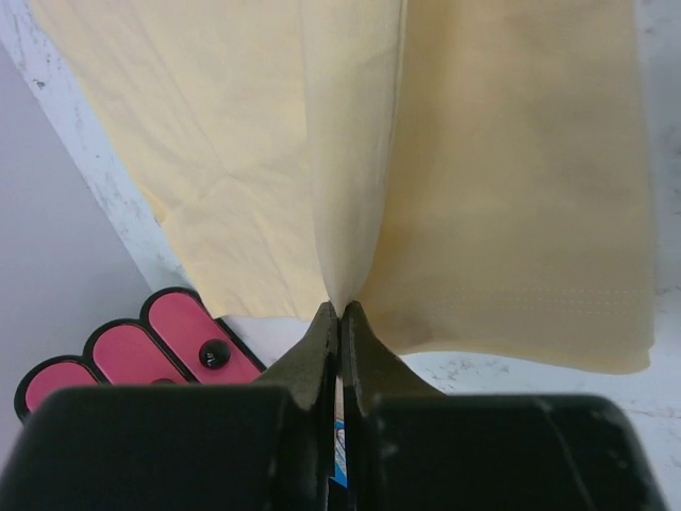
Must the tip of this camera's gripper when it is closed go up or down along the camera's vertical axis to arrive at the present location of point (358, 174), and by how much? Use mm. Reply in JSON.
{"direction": "up", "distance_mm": 50}

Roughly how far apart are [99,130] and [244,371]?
27.6cm

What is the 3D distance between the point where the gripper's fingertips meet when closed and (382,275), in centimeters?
3.9

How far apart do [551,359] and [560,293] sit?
3.7 centimetres

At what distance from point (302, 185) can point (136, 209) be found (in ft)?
0.980

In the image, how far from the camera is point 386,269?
182 millimetres

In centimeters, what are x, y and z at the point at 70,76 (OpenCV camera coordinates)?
(-25.3, -16.6, 37.7)

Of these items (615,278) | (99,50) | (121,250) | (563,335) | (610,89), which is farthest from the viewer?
(121,250)

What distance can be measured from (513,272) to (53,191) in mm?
552

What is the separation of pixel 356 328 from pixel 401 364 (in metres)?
0.026

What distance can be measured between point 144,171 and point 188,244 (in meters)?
0.077

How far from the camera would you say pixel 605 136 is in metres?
0.123

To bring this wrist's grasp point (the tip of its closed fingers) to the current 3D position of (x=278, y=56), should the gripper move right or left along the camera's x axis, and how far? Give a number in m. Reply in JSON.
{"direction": "left", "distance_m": 0.031}

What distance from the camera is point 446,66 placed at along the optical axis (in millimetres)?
139

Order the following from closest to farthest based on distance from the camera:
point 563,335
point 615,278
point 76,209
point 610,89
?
point 610,89 → point 615,278 → point 563,335 → point 76,209

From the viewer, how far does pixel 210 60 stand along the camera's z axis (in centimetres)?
23.1

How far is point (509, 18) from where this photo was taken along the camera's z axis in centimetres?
12.2

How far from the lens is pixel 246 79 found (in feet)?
0.717

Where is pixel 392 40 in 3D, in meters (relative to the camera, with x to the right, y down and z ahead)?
(0.015, -0.072, 0.138)

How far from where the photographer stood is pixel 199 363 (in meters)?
0.413

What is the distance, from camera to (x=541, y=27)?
0.389 ft

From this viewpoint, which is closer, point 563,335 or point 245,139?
point 563,335

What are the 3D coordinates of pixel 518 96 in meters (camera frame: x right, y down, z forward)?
(0.055, -0.051, 0.132)

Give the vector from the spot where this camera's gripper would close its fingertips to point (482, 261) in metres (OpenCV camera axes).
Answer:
(0.056, -0.017, 0.018)

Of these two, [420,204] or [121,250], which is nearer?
[420,204]

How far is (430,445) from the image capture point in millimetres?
31

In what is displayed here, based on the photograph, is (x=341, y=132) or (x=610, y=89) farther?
(x=341, y=132)
